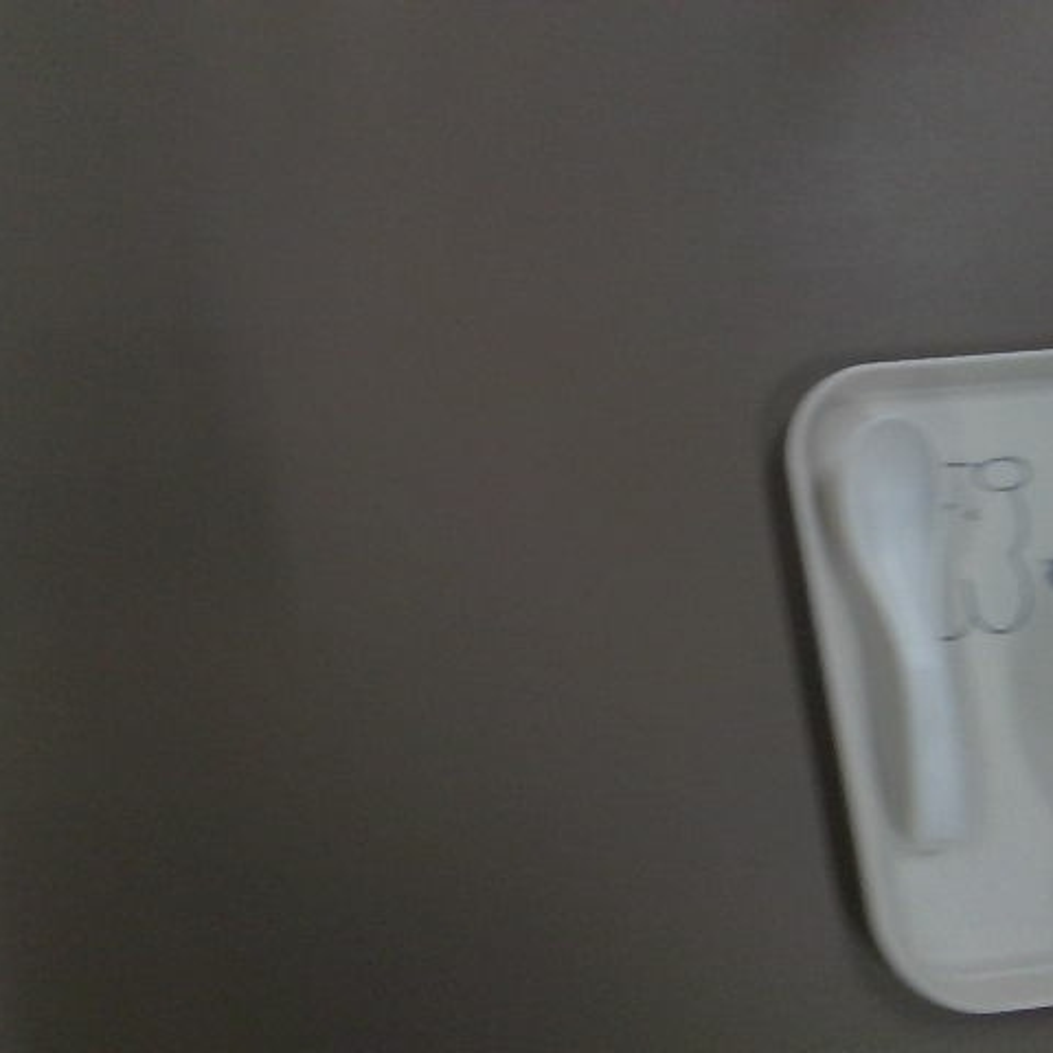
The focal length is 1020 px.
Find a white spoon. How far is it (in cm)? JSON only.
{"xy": [891, 466], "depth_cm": 35.4}
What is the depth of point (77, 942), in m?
0.312
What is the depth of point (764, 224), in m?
0.360
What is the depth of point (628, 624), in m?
0.337
